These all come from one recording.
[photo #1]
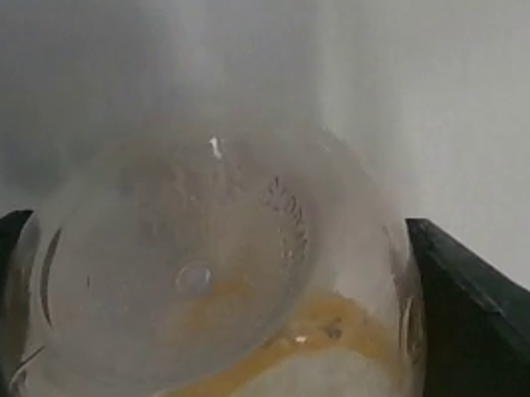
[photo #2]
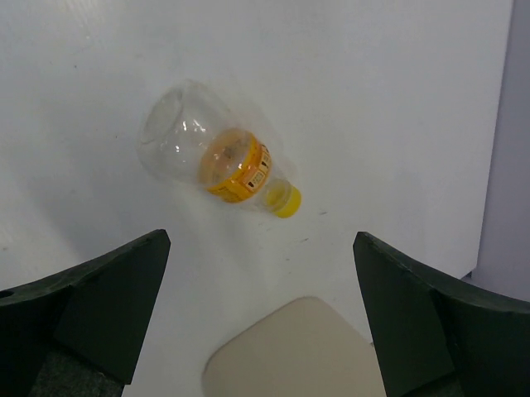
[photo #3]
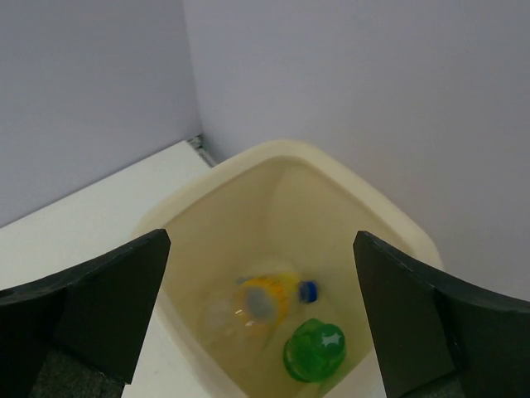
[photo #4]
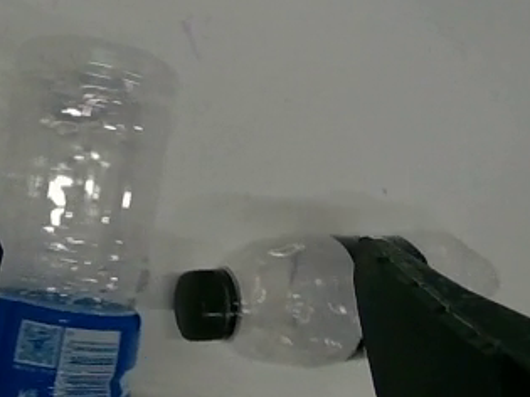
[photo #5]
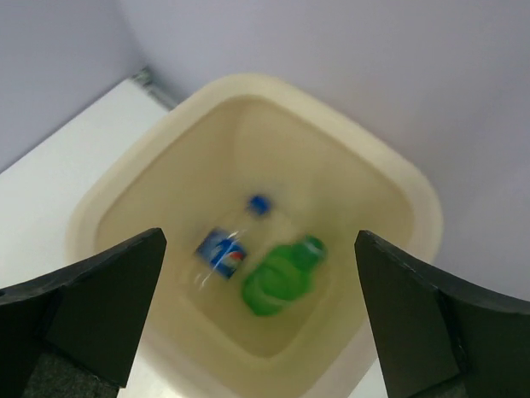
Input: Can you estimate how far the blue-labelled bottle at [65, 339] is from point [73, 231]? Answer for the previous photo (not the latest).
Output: 8 cm
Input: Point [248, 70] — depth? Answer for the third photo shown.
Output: 44 cm
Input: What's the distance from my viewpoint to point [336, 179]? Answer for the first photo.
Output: 17 cm
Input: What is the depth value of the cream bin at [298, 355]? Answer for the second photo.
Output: 33 cm
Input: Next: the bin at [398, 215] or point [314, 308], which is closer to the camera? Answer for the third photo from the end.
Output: the bin at [398, 215]
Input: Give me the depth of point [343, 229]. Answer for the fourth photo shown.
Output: 36 cm
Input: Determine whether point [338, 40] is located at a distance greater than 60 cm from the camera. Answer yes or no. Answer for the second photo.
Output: no
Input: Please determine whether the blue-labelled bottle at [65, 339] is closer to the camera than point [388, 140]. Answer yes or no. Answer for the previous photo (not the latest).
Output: yes
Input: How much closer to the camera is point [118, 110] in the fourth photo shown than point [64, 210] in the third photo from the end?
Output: 27 cm
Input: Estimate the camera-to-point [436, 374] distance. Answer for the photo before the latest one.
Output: 10 cm
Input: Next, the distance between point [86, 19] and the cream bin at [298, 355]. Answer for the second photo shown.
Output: 33 cm
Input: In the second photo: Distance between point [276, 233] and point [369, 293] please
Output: 22 cm
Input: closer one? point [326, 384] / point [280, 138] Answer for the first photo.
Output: point [326, 384]
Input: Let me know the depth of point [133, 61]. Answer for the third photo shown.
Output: 49 cm
